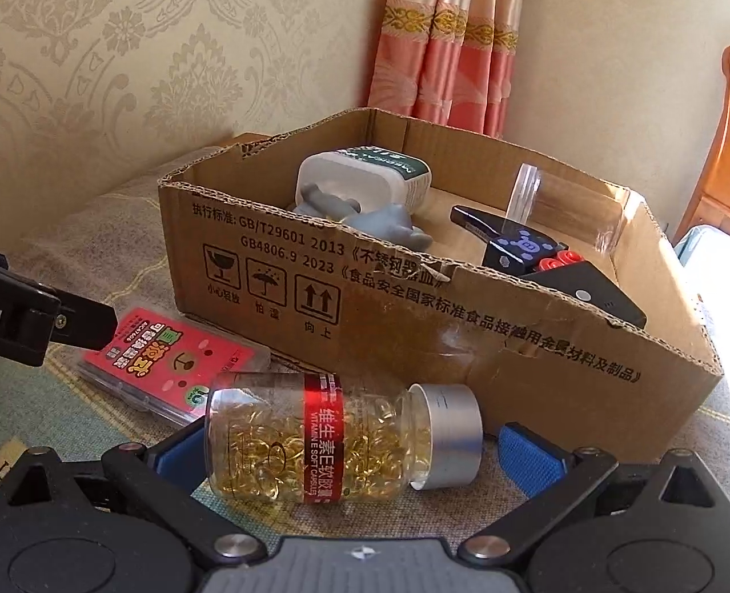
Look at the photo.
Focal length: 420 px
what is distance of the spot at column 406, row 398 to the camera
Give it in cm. Maybe 14.6 cm.
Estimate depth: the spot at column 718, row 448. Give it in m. Depth: 0.180 m.
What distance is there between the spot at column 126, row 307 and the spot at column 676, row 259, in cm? I get 31.5 cm.
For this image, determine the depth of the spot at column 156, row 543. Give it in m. That's 0.050 m.
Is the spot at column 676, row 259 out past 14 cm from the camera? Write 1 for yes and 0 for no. 1
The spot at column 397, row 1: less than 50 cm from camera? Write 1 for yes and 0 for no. 0
